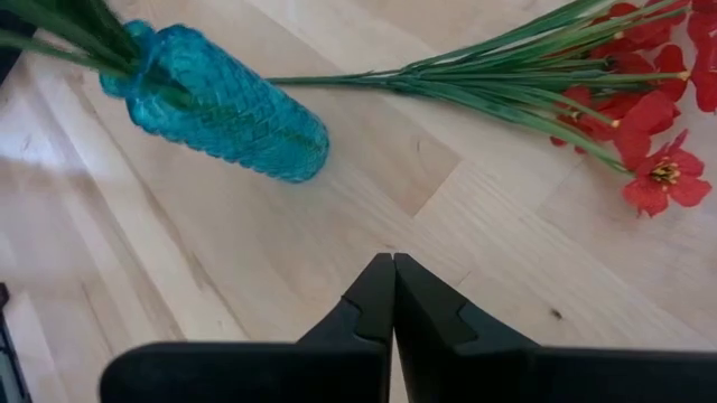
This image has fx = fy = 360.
Would the teal vase make it through a 3 cm-wide passage? True or false? -> False
Estimate the camera's range to the teal vase. Use centimetres. -> 17.2 cm
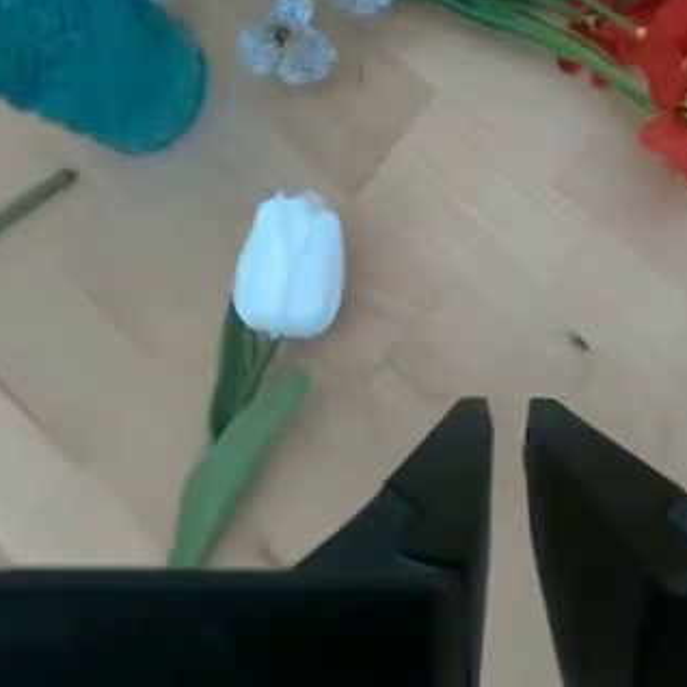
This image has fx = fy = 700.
Would the white rosebud make it through a 6 cm-wide passage? True or false? -> True
Estimate the camera's range to the white rosebud. Use centimetres. -> 21.2 cm
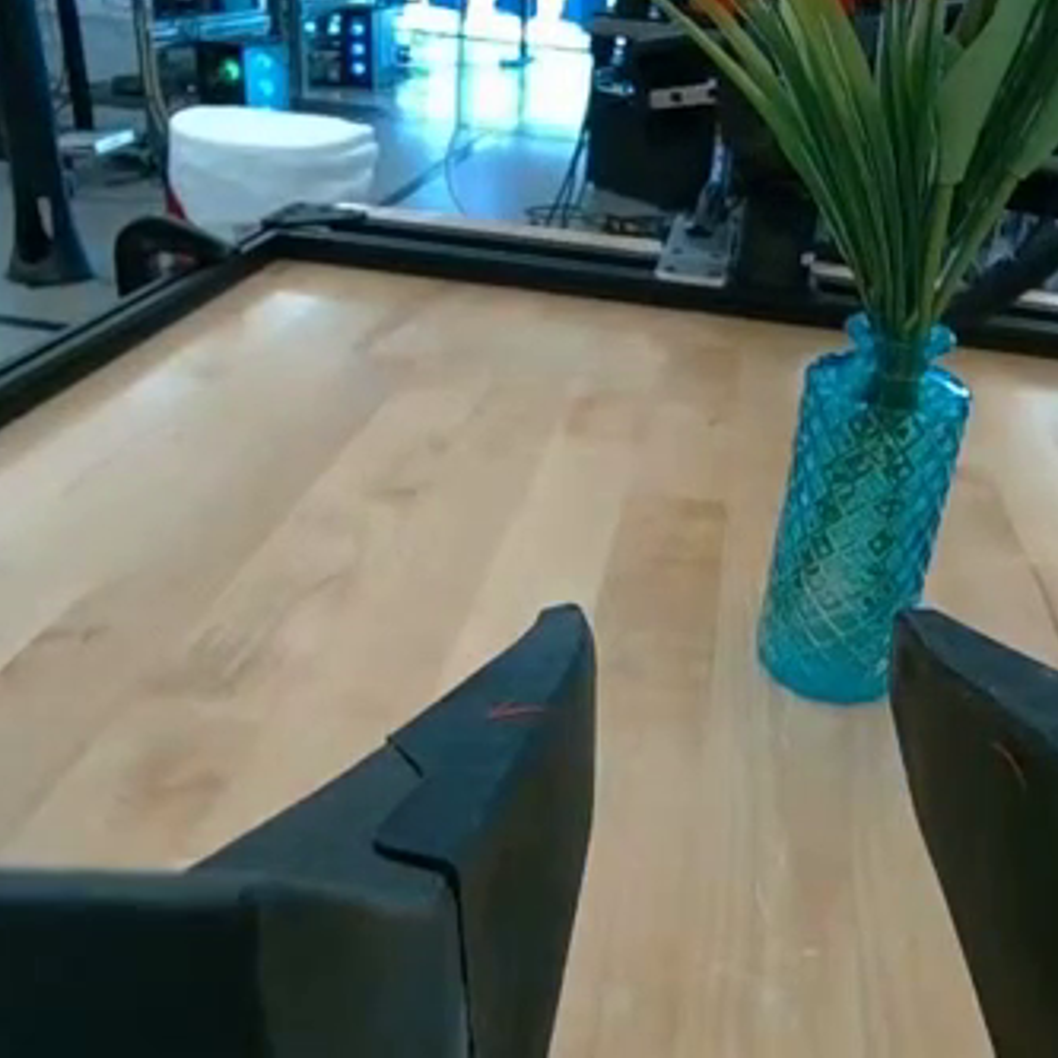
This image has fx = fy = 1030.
Estimate the camera's range to the teal vase. Use centimetres. -> 33.0 cm
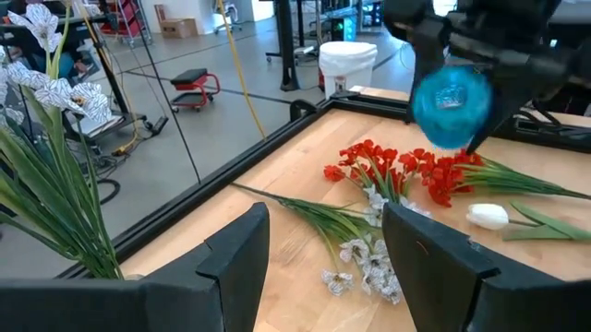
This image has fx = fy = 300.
Estimate the camera's range to the white rosebud at (x=487, y=215). Use centimetres. -> 38.3 cm
